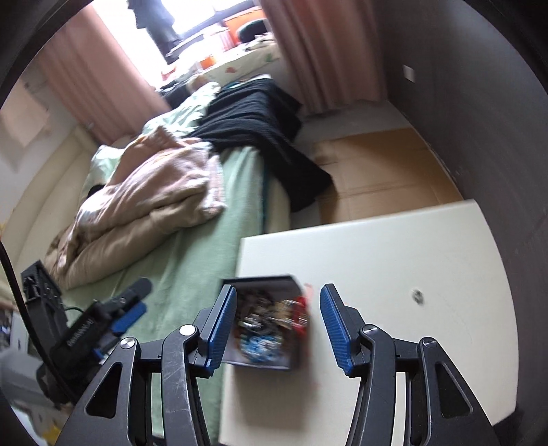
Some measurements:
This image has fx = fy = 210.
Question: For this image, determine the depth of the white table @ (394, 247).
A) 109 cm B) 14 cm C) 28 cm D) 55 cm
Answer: C) 28 cm

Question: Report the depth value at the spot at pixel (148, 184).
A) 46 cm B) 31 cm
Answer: A) 46 cm

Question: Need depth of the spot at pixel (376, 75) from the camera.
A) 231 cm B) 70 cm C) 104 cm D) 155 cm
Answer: C) 104 cm

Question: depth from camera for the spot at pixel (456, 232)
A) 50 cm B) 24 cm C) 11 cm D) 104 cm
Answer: B) 24 cm

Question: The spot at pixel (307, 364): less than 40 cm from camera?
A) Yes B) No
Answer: A) Yes

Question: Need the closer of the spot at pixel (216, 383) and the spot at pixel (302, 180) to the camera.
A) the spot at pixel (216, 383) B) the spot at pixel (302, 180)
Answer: A) the spot at pixel (216, 383)

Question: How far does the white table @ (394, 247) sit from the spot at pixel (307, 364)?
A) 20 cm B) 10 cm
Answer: A) 20 cm

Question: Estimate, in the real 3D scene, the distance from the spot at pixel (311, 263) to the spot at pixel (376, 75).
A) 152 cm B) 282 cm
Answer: A) 152 cm

